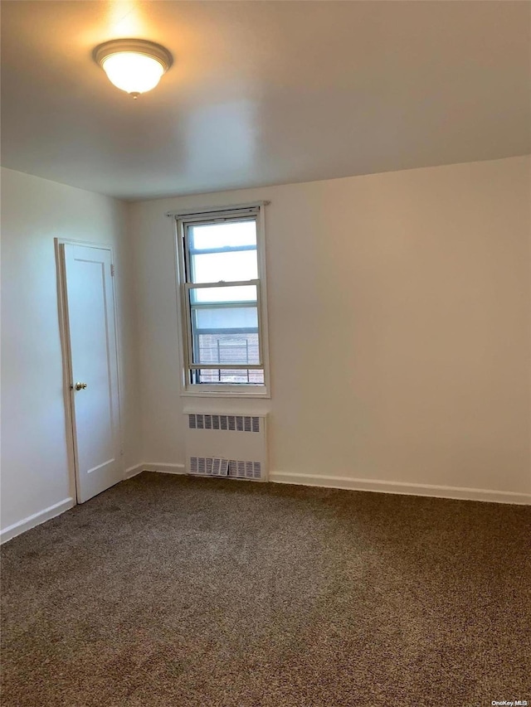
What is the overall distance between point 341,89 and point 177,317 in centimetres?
281

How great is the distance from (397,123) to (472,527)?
2723 millimetres

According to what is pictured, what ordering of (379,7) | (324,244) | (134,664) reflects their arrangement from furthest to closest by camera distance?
1. (324,244)
2. (134,664)
3. (379,7)

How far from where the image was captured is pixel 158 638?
2361 millimetres

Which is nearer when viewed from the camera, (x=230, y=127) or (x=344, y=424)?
(x=230, y=127)

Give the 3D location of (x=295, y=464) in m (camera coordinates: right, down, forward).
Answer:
(0.28, 1.02, 4.47)

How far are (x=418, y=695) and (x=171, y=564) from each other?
164cm

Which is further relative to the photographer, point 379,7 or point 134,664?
point 134,664

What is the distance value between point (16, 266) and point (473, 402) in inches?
143

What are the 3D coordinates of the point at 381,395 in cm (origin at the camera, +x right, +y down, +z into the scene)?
(98, 36, 415)

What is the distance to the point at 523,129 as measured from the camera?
3.05m

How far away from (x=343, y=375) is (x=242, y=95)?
2474 millimetres

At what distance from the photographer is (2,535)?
3398mm

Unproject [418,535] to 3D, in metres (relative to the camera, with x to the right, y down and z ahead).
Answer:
(1.05, 1.25, 3.36)

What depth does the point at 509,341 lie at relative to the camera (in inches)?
149

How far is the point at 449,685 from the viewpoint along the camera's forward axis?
6.61 ft

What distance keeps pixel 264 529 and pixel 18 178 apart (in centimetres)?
311

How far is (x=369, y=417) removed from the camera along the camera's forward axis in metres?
4.20

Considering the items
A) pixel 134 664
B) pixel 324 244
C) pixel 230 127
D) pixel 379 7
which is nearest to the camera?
pixel 379 7

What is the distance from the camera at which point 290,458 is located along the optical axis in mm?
4480

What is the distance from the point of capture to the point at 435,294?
3.94 metres

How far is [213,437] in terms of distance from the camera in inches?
184

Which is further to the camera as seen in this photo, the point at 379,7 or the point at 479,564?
the point at 479,564
